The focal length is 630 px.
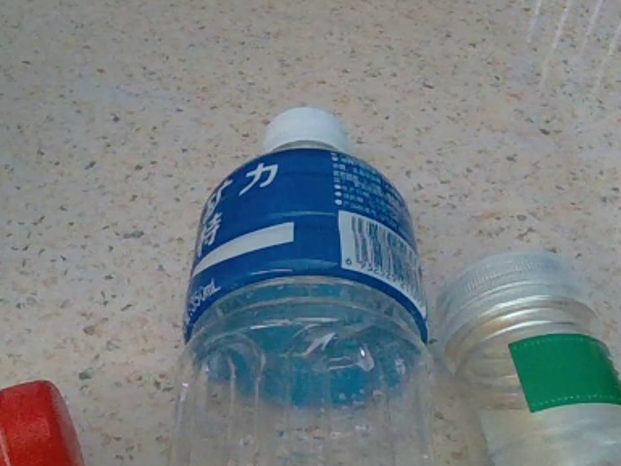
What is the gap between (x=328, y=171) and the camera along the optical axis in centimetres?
16.7

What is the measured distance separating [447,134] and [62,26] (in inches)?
8.34

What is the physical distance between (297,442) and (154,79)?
23.0 cm

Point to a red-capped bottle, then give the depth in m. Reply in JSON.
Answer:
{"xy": [26, 441], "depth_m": 0.133}

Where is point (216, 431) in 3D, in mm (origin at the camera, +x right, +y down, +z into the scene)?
(-19, 40, 123)

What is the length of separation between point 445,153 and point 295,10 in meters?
0.137

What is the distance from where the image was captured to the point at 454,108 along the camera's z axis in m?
0.295

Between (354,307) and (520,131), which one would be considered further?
(520,131)

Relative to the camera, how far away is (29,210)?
0.242 meters

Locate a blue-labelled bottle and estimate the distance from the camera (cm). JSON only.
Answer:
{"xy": [294, 416], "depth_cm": 12.3}

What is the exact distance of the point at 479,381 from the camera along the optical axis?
0.152m

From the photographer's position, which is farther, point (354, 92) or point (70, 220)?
point (354, 92)

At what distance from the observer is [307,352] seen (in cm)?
13.0

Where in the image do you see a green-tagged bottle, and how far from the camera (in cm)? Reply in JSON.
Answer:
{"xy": [544, 386], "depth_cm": 14.2}

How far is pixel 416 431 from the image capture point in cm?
13.6

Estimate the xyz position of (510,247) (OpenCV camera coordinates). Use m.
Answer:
(0.074, 0.006, 0.237)

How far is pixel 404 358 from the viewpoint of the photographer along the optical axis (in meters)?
0.142

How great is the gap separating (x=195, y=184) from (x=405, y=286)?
0.127 metres

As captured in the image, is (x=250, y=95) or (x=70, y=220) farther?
(x=250, y=95)

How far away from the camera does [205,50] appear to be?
12.78 inches
